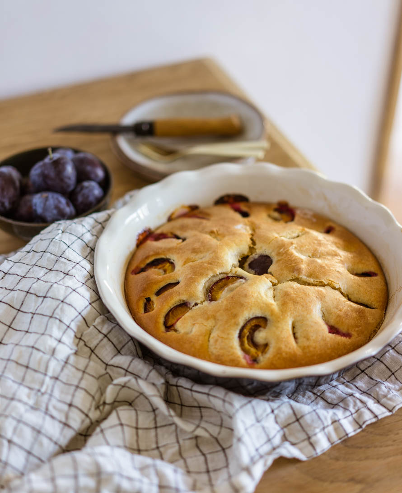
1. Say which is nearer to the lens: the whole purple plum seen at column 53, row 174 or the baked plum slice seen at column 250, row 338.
That would be the baked plum slice.
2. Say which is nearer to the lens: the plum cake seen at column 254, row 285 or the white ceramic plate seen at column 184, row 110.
That would be the plum cake.
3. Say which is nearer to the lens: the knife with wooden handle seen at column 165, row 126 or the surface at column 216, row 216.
That would be the surface at column 216, row 216.
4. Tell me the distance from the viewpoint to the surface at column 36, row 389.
Roughly 57.7 centimetres.
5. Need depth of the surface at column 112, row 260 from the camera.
Estimated at 66.4 centimetres.
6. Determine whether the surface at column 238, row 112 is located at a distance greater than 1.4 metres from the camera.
no
